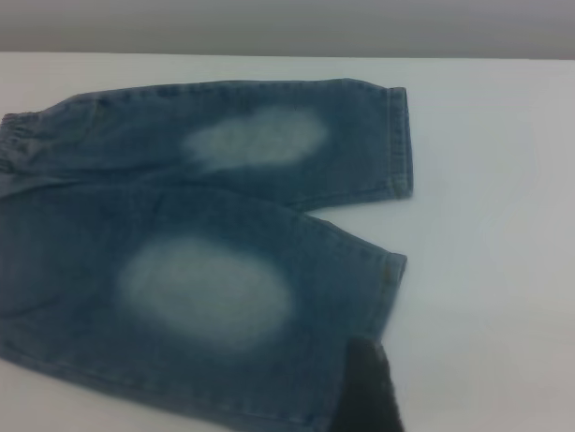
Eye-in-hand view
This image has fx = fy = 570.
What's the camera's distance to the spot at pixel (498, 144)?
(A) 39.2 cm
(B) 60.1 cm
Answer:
(B) 60.1 cm
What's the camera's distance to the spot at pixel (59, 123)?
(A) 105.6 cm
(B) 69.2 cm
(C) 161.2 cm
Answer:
(B) 69.2 cm
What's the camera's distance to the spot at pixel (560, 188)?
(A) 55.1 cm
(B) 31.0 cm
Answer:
(A) 55.1 cm
